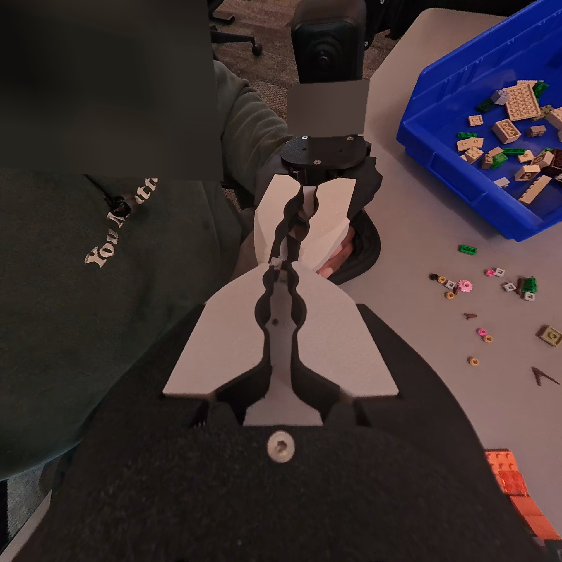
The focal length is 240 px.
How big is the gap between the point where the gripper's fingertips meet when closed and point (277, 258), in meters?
0.012

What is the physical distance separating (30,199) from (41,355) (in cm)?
11.9

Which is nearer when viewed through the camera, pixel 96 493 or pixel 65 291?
pixel 96 493

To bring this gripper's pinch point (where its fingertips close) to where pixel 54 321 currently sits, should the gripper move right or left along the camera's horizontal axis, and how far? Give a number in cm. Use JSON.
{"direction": "left", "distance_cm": 18.0}

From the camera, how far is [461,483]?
0.047m

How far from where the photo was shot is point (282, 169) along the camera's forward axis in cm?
20.0

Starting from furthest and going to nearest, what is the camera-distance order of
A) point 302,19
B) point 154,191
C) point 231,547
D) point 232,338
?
point 154,191 > point 302,19 > point 232,338 > point 231,547

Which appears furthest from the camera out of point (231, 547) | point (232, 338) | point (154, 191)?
point (154, 191)

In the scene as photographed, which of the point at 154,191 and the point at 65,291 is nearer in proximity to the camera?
the point at 65,291

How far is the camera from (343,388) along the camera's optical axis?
0.211 feet

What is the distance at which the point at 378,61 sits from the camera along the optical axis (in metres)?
1.381

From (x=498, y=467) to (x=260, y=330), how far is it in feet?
0.975

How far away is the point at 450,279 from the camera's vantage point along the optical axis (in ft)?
0.937

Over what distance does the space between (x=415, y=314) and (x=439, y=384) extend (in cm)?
24.3

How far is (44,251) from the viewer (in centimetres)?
17.7

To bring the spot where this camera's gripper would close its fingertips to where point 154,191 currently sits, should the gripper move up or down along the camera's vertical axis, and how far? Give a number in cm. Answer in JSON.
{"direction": "up", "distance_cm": 8.4}

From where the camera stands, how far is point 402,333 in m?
0.275

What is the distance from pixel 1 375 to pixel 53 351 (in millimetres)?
29

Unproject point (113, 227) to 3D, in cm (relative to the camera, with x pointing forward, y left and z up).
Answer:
(21.4, 15.3, 4.9)

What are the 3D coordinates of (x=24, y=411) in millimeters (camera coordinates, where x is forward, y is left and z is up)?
(189, 205, -105)

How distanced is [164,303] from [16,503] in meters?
1.437

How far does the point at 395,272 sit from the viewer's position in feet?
0.982

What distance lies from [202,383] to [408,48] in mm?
625

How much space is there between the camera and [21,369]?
17.8cm

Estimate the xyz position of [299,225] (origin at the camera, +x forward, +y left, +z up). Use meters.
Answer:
(0.235, -0.018, 0.055)

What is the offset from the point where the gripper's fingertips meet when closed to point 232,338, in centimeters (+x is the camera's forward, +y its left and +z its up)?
(-6.4, 1.7, -2.8)
